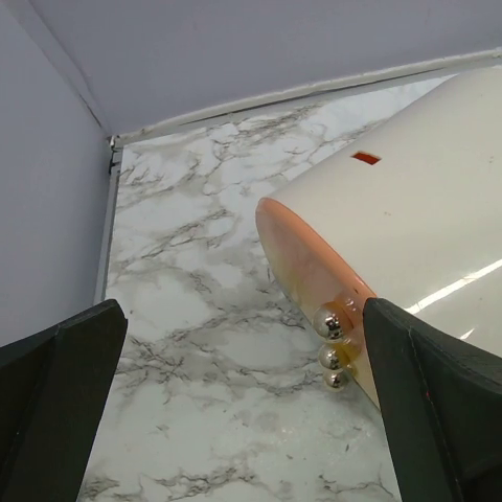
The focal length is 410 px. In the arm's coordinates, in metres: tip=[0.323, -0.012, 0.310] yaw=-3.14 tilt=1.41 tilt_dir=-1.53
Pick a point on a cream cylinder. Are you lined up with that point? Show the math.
Cream cylinder: pixel (448, 209)
Where the gripper would land if lowered straight down: (317, 425)
Gap right in the image ~ 0.092 m
Gap up in the image ~ 0.061 m
Image right, in the arm's axes = (cos(yaw), sin(yaw)) = (cos(-3.14), sin(-3.14)) = (-1.000, -0.002)
Image up, in the arm's axes = (-sin(yaw), cos(yaw)) = (0.002, -1.000)
Move = gap right * image right + gap up * image up = 0.092 * (-1.000, -0.002) + 0.061 * (0.002, -1.000) = (-0.092, -0.061) m
Target = tip + move = (0.323, -0.012) + (-0.092, -0.061) = (0.231, -0.073) m
Length of the move = sqrt((-0.092)**2 + (-0.061)**2) = 0.110 m
Lined up (within 0.02 m)? 0.110 >= 0.02, so no
